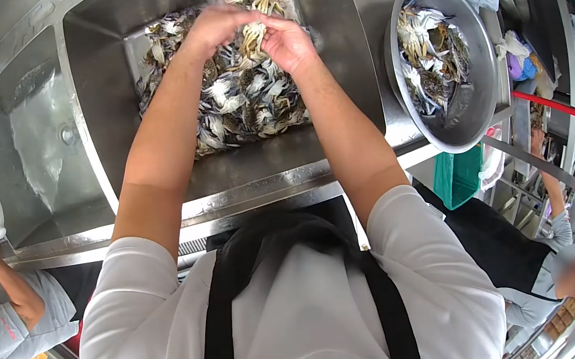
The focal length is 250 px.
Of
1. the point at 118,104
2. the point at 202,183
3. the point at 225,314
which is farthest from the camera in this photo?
the point at 202,183

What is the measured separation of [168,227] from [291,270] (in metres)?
0.156

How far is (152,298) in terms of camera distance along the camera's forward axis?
0.180 metres

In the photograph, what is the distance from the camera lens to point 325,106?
1.183ft

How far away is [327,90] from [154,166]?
0.907ft

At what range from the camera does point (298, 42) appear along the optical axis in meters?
0.366

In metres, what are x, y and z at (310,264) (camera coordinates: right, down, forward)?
(0.026, 0.090, 0.250)

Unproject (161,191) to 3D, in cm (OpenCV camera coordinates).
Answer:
(-15.4, 1.6, 27.3)

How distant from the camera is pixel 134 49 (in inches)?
24.03

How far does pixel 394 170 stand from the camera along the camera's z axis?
1.054ft

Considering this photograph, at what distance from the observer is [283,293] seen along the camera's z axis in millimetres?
219

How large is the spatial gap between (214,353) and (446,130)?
23.27 inches

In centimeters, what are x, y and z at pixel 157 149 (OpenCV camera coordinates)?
(-16.3, -3.6, 27.7)

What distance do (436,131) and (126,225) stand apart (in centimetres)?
60.2

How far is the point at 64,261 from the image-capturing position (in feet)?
1.456

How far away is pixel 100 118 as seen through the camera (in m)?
0.484

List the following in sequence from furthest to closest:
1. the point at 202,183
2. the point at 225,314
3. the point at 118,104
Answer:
the point at 202,183, the point at 118,104, the point at 225,314

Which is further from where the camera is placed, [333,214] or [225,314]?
[333,214]

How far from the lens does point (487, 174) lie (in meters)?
1.050

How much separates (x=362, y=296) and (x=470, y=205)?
1.359m

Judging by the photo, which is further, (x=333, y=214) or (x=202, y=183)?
(x=202, y=183)

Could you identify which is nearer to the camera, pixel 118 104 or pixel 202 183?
pixel 118 104

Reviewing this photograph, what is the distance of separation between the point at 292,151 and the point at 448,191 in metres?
0.881
